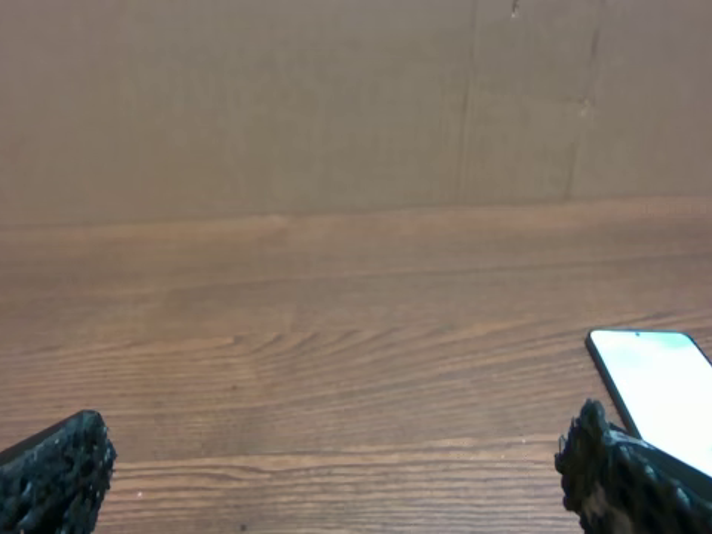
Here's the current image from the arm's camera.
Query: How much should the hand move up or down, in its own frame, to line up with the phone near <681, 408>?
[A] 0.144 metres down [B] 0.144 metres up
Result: A
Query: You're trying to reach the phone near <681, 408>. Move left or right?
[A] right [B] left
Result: A
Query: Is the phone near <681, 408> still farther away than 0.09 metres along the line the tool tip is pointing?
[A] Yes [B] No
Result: A
